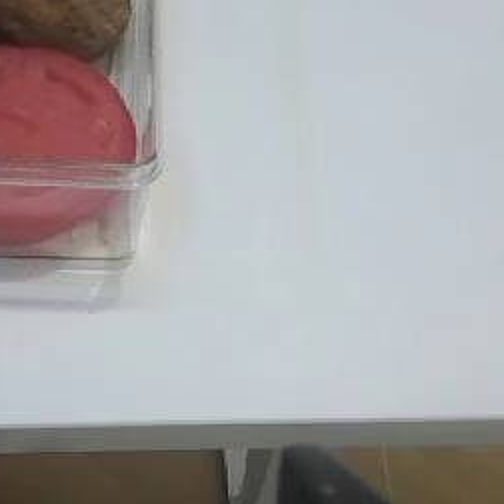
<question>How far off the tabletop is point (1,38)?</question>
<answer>Roughly 3.1 centimetres</answer>
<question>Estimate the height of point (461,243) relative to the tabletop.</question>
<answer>Roughly 0.0 centimetres</answer>
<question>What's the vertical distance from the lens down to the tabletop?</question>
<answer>Roughly 26.2 centimetres</answer>
